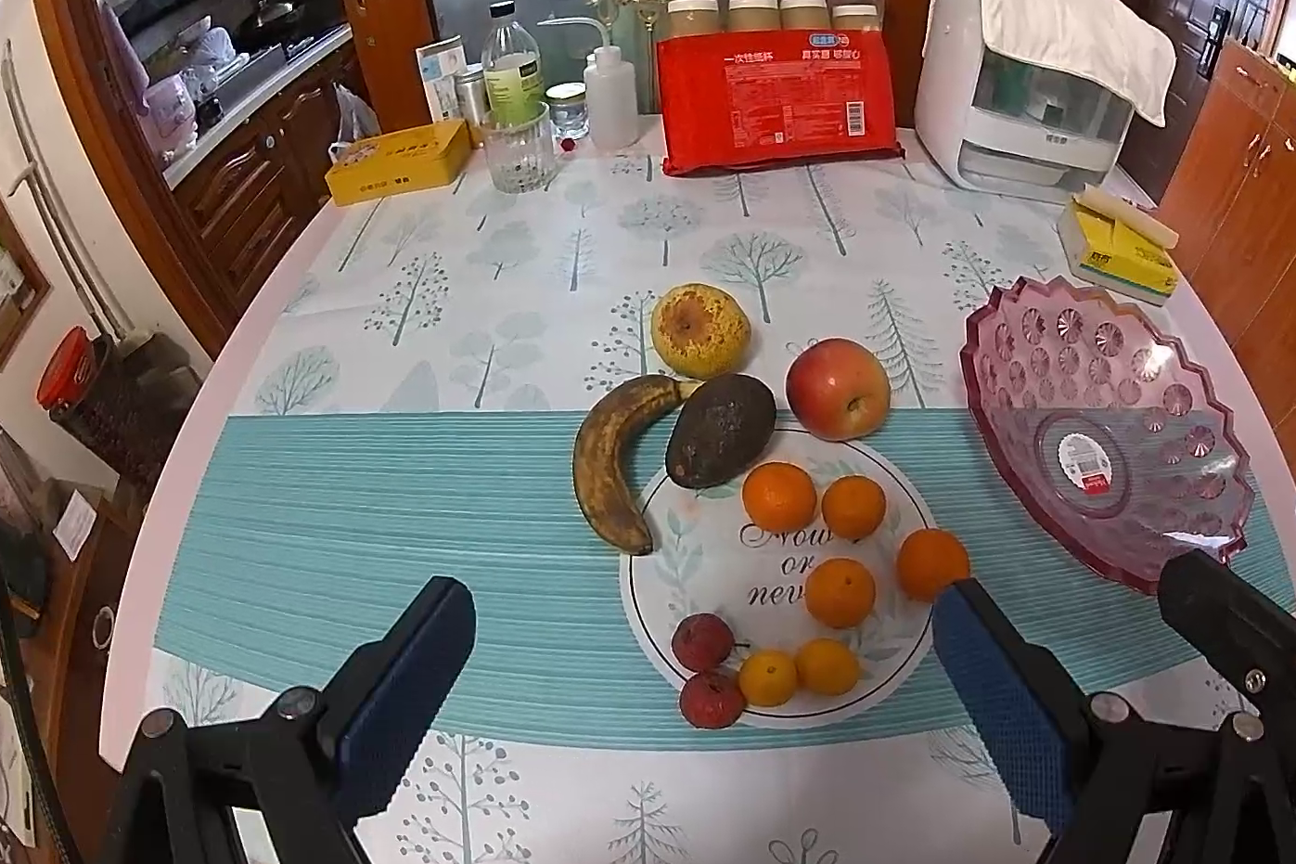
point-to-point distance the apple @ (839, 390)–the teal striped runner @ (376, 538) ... 32.9 centimeters
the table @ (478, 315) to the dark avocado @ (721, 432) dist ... 26.1 centimeters
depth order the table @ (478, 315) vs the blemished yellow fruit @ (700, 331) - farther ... The table
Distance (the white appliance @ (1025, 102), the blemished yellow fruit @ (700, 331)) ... 48.8 centimeters
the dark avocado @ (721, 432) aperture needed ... 5.7 centimeters
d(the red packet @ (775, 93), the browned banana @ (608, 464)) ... 44.6 centimeters
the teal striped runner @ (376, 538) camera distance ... 34.5 centimeters
